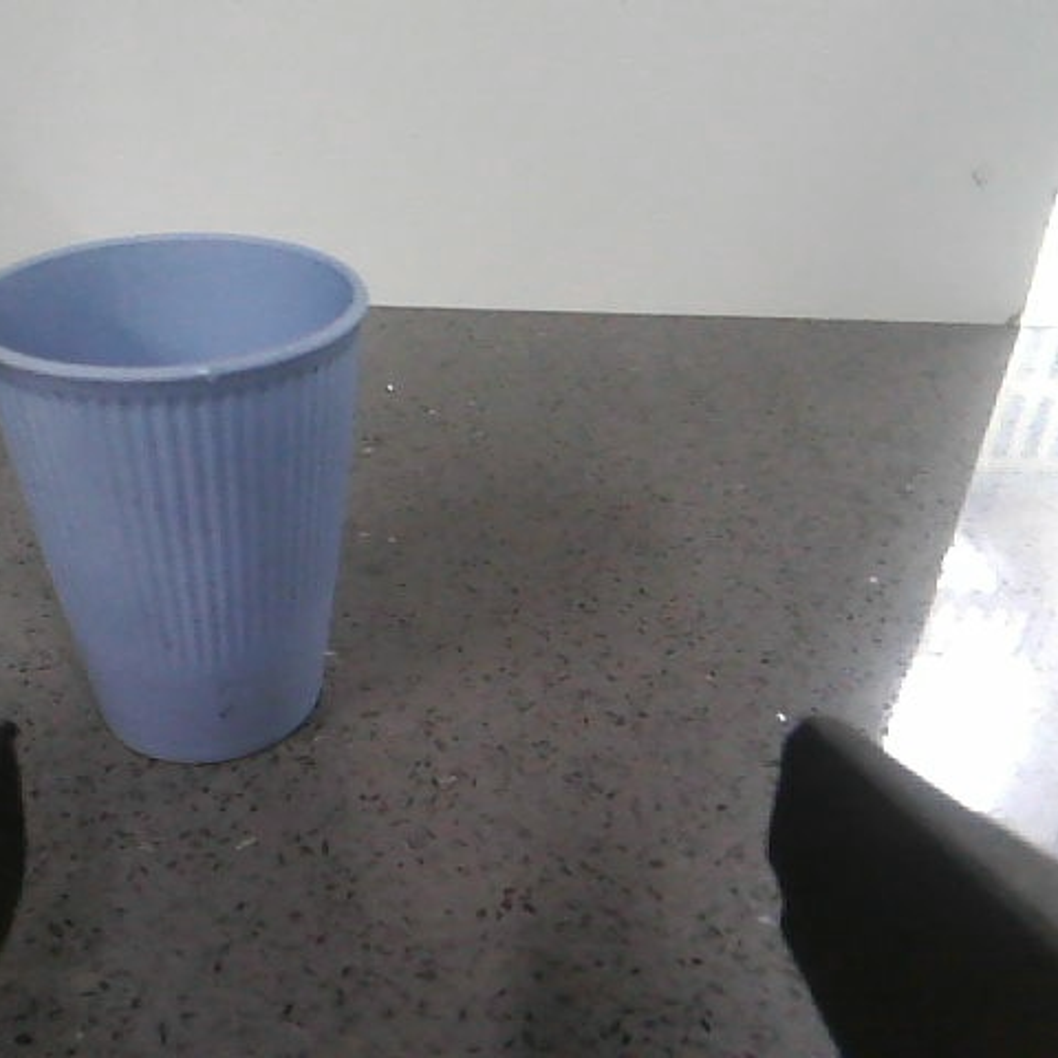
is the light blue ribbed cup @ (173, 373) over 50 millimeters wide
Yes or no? Yes
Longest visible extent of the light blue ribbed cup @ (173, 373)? 122 millimeters
